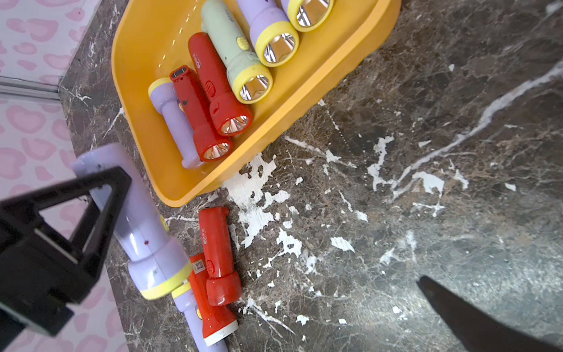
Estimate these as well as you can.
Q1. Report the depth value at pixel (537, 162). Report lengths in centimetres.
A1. ~19.0 centimetres.

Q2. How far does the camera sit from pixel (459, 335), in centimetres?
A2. ~8.1 centimetres.

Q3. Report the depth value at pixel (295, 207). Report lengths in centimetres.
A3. ~30.5 centimetres.

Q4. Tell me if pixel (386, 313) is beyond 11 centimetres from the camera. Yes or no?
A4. Yes.

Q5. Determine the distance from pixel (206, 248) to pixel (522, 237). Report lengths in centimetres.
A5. ~31.3 centimetres.

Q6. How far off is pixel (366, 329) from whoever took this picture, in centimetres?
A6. ~26.2 centimetres.

